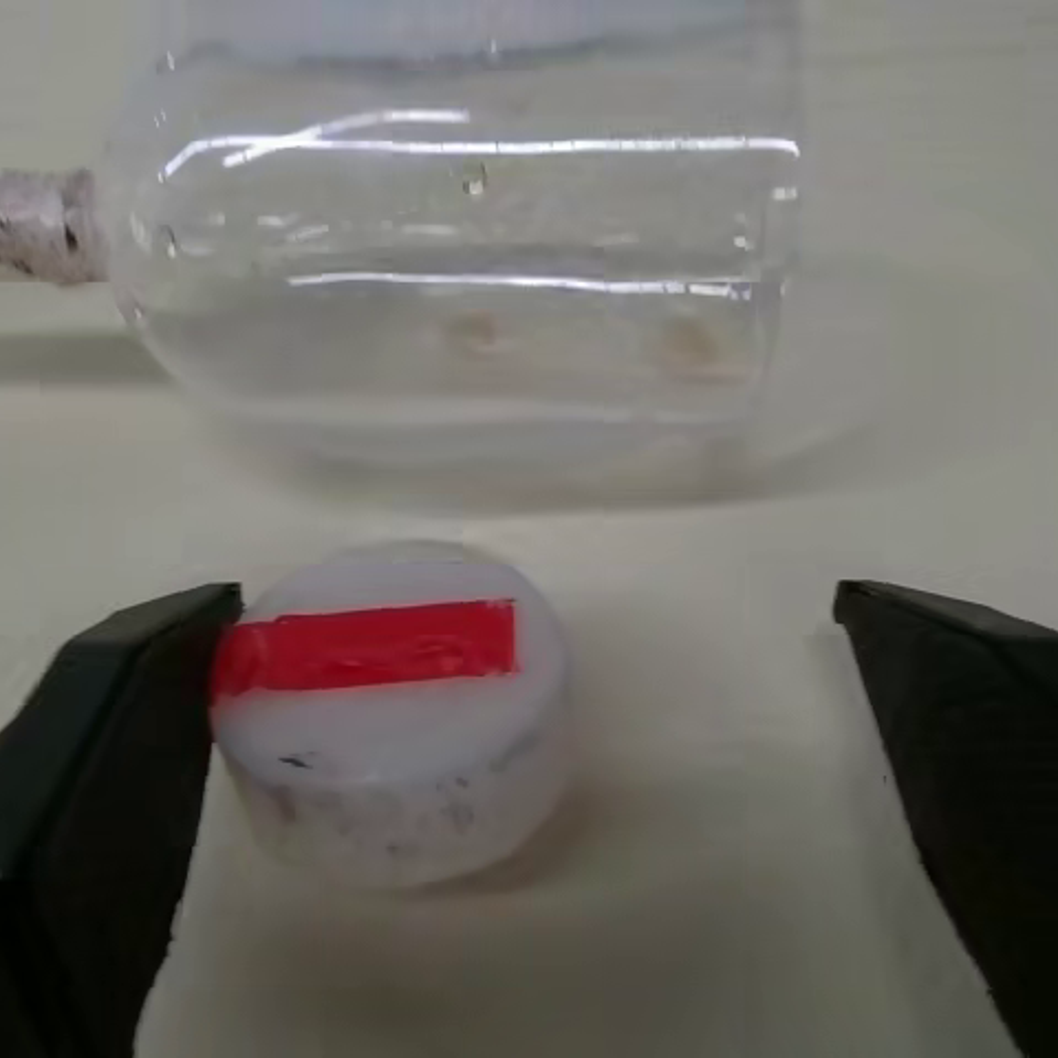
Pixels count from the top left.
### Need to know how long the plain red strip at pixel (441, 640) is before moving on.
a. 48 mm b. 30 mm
b. 30 mm

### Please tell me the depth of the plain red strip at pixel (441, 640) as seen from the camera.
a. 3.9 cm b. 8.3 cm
b. 8.3 cm

